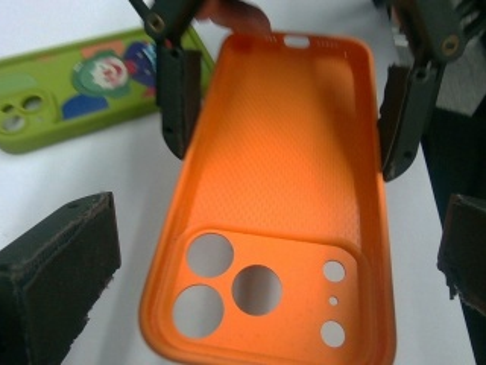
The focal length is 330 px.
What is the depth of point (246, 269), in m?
0.115
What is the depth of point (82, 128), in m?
0.209
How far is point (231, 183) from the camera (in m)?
0.134
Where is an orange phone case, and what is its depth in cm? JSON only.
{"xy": [277, 189], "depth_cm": 13.2}
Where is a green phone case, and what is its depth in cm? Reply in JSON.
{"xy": [70, 87], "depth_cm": 21.9}
